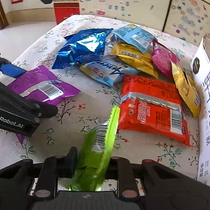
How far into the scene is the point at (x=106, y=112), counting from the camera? 19.4 cm
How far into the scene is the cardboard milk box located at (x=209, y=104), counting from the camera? 17.1 cm
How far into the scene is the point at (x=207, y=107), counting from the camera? 17.5 cm
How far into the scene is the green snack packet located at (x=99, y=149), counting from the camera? 9.9 cm
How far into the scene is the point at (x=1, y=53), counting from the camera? 73.7 cm
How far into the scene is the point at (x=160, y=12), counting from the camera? 33.0 cm
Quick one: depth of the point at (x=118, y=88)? 21.9 cm
